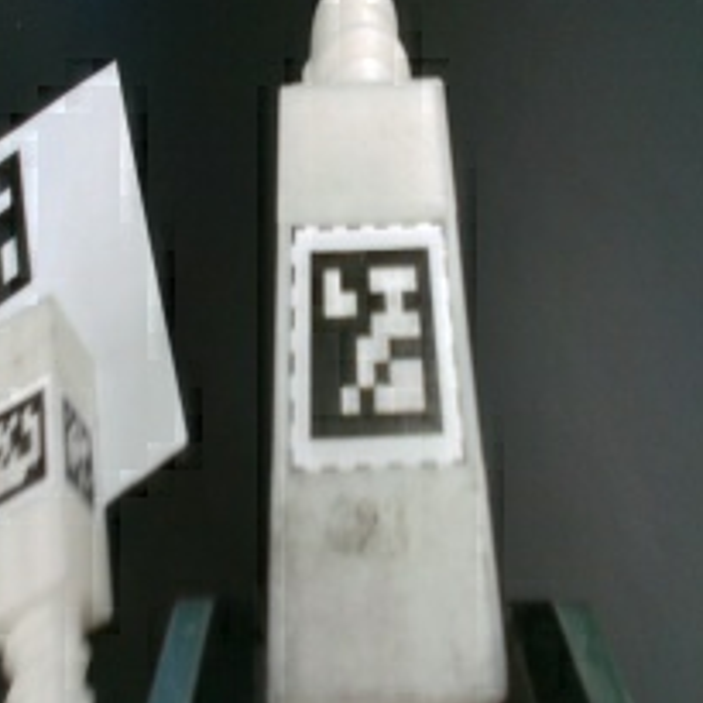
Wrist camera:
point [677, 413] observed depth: 19 cm
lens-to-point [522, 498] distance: 19 cm
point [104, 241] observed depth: 23 cm
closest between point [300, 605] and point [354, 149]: point [300, 605]
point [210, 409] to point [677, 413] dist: 17 cm
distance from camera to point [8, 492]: 17 cm
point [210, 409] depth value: 21 cm
